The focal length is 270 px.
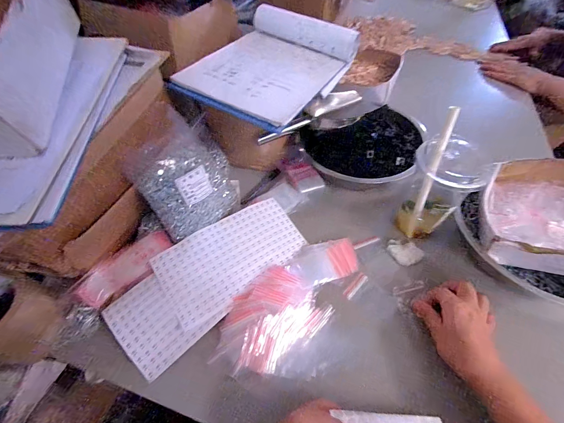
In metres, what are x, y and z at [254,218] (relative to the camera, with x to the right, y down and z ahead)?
(-0.047, 0.012, 0.462)

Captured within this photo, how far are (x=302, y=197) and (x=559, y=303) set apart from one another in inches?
15.86

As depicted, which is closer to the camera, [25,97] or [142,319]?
[25,97]

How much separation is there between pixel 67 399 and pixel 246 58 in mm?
620

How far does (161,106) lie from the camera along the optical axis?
42.3 centimetres

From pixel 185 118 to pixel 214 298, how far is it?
0.967 ft

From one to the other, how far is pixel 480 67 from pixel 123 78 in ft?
3.059

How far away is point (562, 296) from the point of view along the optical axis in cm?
37.4

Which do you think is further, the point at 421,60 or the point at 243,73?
the point at 421,60

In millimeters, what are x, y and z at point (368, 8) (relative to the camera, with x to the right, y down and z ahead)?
(301, -707, 940)

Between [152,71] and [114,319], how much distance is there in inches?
14.34

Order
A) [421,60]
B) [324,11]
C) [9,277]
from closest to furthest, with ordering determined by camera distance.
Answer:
1. [9,277]
2. [324,11]
3. [421,60]

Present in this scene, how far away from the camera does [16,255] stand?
0.986 ft

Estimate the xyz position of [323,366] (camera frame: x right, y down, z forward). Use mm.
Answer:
(56, 209, 365)

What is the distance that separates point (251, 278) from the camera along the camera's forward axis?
0.406 metres

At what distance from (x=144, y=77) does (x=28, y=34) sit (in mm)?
129

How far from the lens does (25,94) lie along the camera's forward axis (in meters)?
0.286

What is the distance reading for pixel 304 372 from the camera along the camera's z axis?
1.171ft

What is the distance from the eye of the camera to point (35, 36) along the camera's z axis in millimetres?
304

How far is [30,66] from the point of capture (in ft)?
0.961

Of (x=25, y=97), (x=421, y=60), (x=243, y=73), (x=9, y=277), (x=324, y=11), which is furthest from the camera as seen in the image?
(x=421, y=60)

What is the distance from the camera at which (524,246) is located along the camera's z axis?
0.347 metres

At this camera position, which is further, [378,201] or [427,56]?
[427,56]
